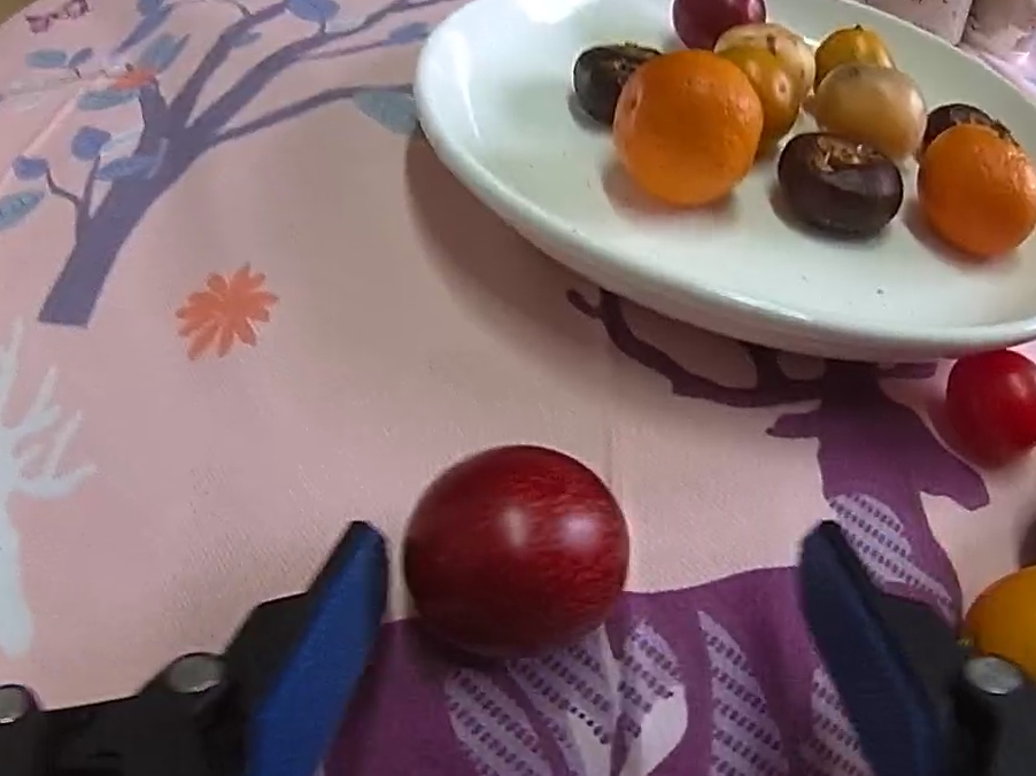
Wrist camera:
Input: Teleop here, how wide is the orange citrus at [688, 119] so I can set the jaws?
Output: 4.2 cm
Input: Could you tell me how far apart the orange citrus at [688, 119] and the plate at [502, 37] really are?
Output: 11.2 cm
